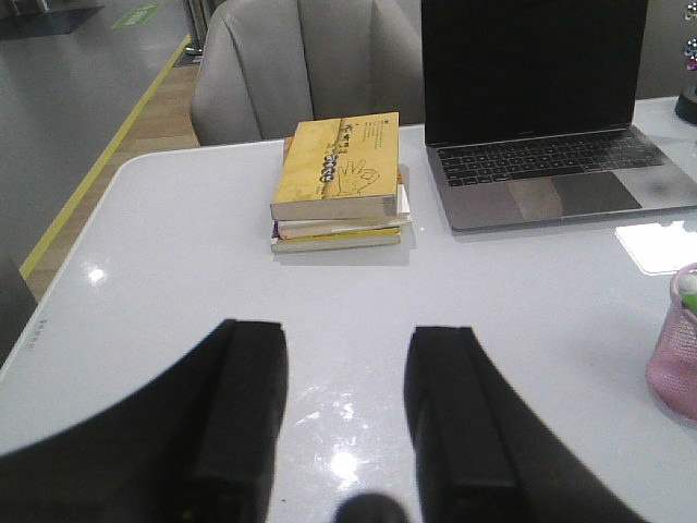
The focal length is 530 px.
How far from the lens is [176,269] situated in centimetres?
63.2

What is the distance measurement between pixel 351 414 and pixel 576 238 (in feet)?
1.097

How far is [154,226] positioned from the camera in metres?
0.713

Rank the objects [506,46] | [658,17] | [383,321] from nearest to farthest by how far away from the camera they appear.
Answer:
[383,321] < [506,46] < [658,17]

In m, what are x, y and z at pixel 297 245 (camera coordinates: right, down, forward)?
(-0.061, 0.010, 0.631)

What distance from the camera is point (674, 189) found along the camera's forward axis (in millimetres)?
648

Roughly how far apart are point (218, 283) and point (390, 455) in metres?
0.285

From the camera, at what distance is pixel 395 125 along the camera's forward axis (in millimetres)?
723

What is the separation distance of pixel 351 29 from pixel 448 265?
0.654 m

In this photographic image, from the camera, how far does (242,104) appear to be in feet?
3.497

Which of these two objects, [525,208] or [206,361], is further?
[525,208]

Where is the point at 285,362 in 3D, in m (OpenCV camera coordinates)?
(-0.013, 0.026, 0.111)

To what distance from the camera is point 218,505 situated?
0.074 meters

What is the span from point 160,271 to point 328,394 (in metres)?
0.279

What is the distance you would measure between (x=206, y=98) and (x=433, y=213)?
1.807 feet

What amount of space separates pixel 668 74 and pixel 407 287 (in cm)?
74.6

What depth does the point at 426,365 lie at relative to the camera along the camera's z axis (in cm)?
9.9

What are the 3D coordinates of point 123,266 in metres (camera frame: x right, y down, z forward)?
(-0.272, 0.035, 0.647)

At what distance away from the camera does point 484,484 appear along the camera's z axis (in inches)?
2.80

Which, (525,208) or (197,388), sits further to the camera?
(525,208)

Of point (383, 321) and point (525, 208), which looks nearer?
point (383, 321)

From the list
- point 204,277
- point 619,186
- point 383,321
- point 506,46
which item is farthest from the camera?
point 506,46

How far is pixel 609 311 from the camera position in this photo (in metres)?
0.517
